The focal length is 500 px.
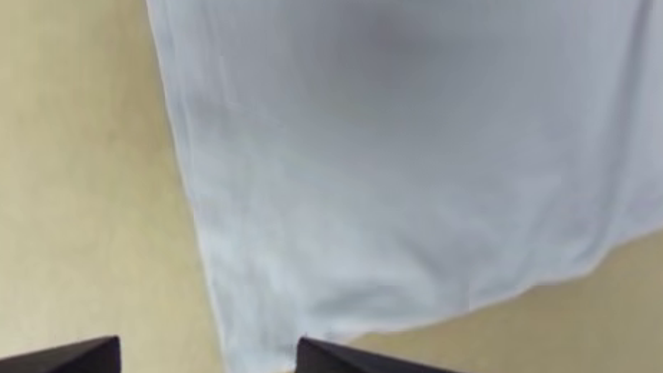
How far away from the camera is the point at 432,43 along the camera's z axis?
25.3cm

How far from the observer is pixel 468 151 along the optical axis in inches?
9.93

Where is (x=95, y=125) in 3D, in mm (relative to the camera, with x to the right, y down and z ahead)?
(-99, -27, 194)

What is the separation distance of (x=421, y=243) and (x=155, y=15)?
0.164 m

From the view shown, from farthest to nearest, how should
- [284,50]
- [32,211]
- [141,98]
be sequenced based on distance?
1. [284,50]
2. [141,98]
3. [32,211]

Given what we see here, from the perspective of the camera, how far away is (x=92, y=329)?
0.184 metres

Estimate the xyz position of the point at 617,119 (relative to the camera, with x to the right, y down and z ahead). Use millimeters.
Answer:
(202, -48, 301)

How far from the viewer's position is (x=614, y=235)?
0.288m

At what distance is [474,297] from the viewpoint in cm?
24.5

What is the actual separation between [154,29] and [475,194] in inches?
6.92

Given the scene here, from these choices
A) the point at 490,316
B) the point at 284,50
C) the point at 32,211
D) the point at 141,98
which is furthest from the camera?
the point at 490,316

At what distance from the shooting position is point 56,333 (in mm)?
179

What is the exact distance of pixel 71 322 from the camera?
182mm

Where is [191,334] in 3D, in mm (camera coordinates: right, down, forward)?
(-58, 63, 198)

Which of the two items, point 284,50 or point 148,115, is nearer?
point 148,115

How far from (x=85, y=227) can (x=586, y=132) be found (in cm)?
28.9

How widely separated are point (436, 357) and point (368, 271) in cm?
5.9

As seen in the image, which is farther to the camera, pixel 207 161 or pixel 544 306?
pixel 544 306

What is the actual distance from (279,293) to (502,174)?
0.136m

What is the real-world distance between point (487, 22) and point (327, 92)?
0.372 ft

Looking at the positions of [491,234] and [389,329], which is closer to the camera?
[389,329]

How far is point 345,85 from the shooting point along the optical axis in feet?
0.764

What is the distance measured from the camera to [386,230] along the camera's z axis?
232mm
